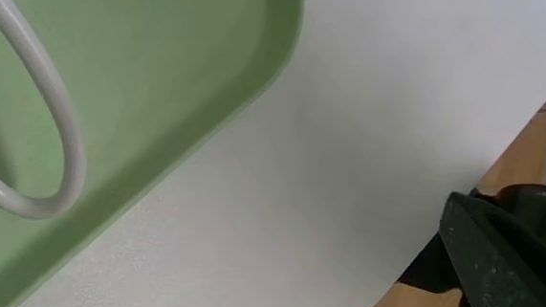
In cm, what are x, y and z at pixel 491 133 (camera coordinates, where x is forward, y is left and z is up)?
(42.3, -13.4, 1.1)

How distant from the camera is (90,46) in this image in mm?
197

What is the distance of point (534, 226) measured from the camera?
41.3 cm

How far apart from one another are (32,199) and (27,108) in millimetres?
28

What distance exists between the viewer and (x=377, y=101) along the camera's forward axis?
324mm

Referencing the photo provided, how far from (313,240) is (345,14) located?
0.342 feet

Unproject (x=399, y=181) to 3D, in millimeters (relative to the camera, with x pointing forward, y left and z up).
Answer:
(351, -66, -16)

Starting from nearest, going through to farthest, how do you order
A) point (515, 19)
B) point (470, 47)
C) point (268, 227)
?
point (268, 227), point (470, 47), point (515, 19)

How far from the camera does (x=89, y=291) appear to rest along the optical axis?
0.210 meters

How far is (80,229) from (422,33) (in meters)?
0.218

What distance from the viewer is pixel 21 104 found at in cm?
18.1

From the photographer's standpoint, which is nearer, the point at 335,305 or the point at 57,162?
the point at 57,162

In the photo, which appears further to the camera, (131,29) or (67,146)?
(131,29)

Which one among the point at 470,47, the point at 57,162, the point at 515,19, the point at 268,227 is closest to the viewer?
the point at 57,162

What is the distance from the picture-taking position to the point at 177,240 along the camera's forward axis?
0.784 ft

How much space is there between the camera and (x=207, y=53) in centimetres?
23.5

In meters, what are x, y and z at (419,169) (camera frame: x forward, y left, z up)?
(0.365, -0.079, -0.010)

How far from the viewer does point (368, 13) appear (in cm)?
30.8

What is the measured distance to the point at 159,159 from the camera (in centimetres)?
22.1

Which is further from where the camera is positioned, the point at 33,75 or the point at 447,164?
the point at 447,164

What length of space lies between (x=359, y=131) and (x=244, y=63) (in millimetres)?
88

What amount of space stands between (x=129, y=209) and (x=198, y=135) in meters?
0.038

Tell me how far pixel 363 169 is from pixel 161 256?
0.428 ft
